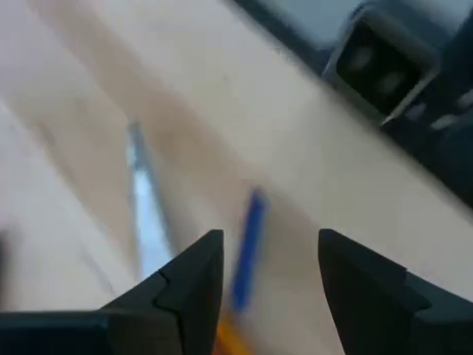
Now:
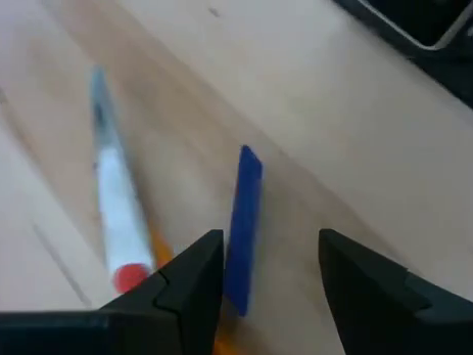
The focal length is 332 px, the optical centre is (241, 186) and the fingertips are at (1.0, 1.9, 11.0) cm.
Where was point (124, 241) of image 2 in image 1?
[154, 256]
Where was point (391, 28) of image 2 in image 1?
[360, 98]
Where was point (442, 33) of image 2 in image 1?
[395, 108]
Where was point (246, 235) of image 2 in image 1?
[251, 252]
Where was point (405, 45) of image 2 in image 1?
[370, 112]
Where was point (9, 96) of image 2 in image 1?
[56, 137]
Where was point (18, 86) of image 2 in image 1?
[64, 129]
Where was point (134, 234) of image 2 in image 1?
[163, 251]
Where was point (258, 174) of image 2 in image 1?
[263, 207]
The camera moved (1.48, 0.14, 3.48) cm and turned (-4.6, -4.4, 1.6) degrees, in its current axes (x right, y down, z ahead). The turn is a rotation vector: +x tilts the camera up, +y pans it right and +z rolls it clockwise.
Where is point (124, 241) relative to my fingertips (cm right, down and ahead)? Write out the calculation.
In image 1: (154, 256)
Lens distortion: small
With the camera's turn undone = (154, 256) rotated by (4.6, 4.4, -1.6) degrees = (183, 230)
Disparity in x = 183 - 124 = 59 px
Pixels from centre = 183 - 241 = -58 px
Depth = (focal length * move right - pixels from centre * move ahead) / disparity = (332 * 1.48 - (-58) * 3.48) / 59 = (491.36 - (-201.84)) / 59 = 693.2 / 59 = 11.7 cm
Right of the camera = (x - centre x) * depth / focal length = (124 - 241) * 11.7 / 332 = -4.1 cm
Down from the camera = (y - centre y) * depth / focal length = (241 - 186) * 11.7 / 332 = 1.9 cm
Offset = (right, down, depth) - fingertips = (-4.1, 1.9, 11.7) - (1.0, 1.9, 11.0) = (-5.1, 0.0, 0.7) cm
Would the fingertips close on that exact spot? no
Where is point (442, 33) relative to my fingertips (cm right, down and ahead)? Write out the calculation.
In image 1: (395, 108)
Lens distortion: small
With the camera's turn undone = (395, 108) rotated by (4.6, 4.4, -1.6) degrees = (429, 70)
Disparity in y = 70 - 33 = 37 px
Pixels from centre = 70 - 186 = -116 px
Depth = (focal length * move down - pixels from centre * move ahead) / disparity = (332 * 0.14 - (-116) * 3.48) / 37 = (46.48 - (-403.68)) / 37 = 450.16 / 37 = 12.2 cm
Right of the camera = (x - centre x) * depth / focal length = (442 - 241) * 12.2 / 332 = 7.4 cm
Down from the camera = (y - centre y) * depth / focal length = (33 - 186) * 12.2 / 332 = -5.6 cm
Offset = (right, down, depth) - fingertips = (7.4, -5.6, 12.2) - (1.0, 1.9, 11.0) = (6.4, -7.5, 1.2) cm
Would the fingertips close on that exact spot? no
